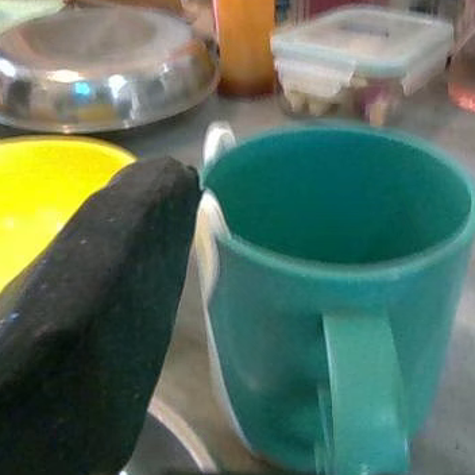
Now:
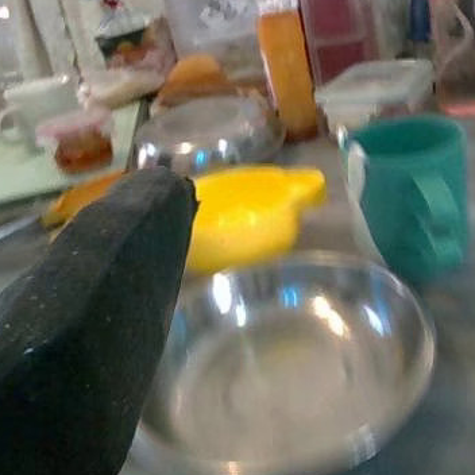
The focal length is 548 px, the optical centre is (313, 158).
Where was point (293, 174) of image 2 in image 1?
hidden
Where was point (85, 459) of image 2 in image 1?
on the gripper
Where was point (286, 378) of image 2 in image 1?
out of view
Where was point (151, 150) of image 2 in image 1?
[5, 66]
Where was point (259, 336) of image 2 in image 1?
out of view
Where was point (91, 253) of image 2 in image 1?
on the gripper
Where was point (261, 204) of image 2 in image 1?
hidden
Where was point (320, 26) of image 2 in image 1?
out of view
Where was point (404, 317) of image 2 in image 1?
out of view
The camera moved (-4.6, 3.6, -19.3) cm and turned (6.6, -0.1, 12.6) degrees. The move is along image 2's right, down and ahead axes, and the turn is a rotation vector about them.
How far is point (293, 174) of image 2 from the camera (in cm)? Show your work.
Match in image 1: hidden, so can't triangulate
Depth by eye ≈ 42.3 cm
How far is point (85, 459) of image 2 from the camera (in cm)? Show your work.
Match in image 1: it moves with the camera, so can't triangulate
Depth by eye ≈ 6.3 cm
